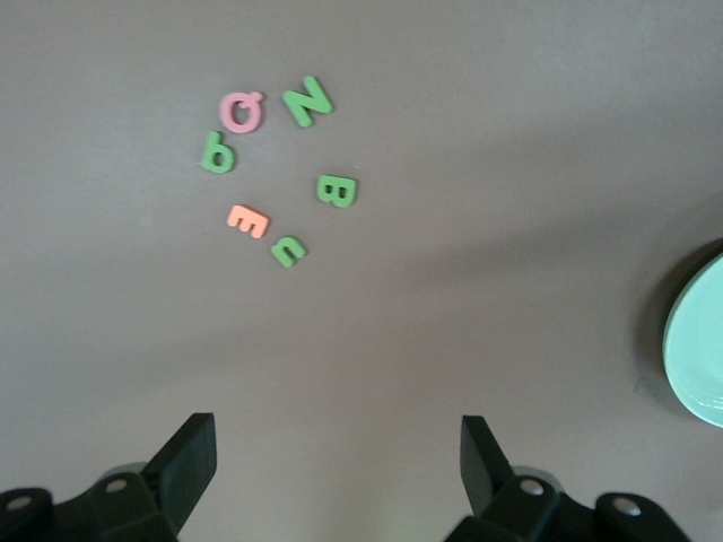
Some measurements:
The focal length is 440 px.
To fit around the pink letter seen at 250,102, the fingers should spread 36mm.
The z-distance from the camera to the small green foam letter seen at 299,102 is 356mm.
